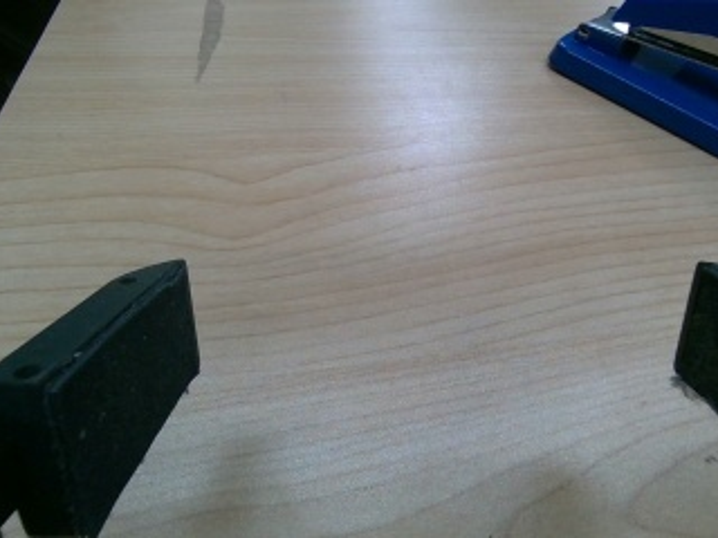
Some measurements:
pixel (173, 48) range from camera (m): 0.222
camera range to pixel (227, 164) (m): 0.172
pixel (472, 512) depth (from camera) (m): 0.102
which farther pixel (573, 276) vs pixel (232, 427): pixel (573, 276)
